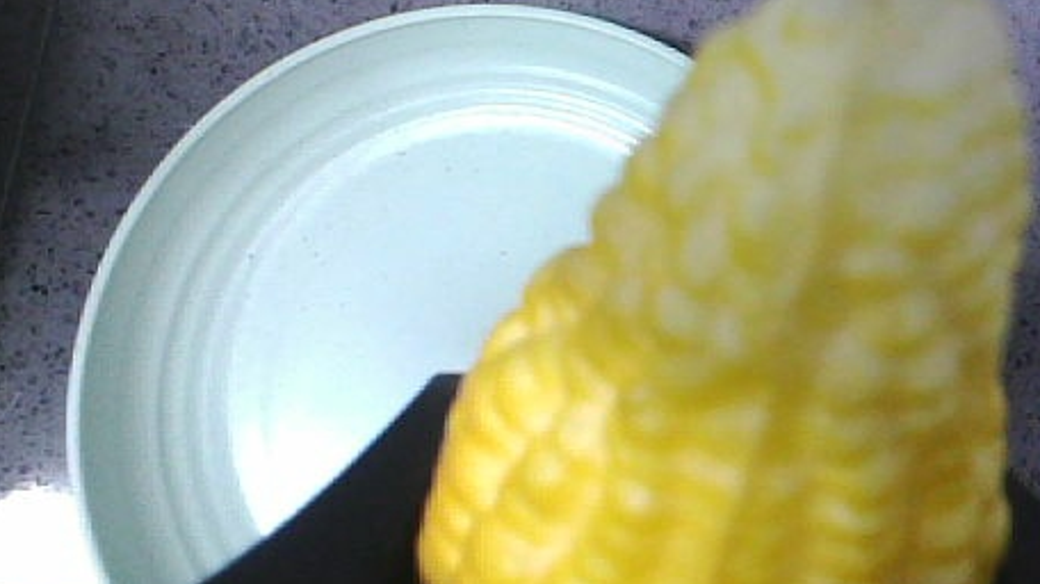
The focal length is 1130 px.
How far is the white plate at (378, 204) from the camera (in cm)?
27.2
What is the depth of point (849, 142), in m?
0.072
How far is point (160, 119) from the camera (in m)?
0.312
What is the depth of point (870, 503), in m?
0.070
